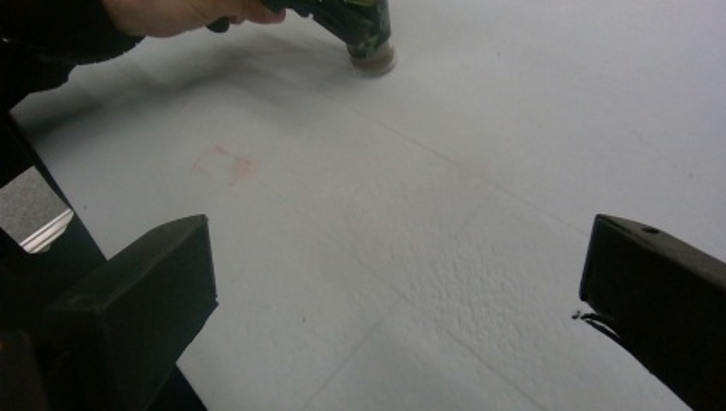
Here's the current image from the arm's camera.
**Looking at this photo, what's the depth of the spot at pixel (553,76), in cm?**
28.2 cm

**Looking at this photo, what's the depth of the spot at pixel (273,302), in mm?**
215 mm

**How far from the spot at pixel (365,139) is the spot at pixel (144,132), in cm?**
19.7 cm

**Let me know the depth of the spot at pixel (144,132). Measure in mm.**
321 mm

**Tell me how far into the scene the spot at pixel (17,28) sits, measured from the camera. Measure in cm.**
25.9 cm

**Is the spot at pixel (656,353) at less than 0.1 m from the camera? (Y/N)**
Y

